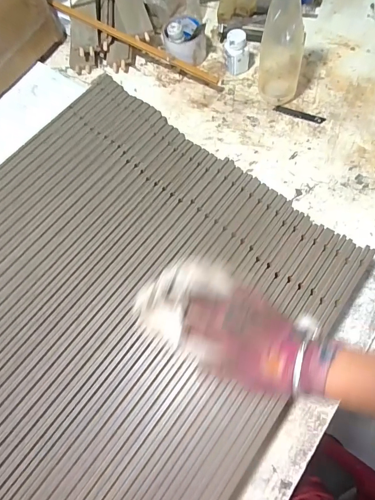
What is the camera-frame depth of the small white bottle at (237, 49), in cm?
63.1
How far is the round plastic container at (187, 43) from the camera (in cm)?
65.3
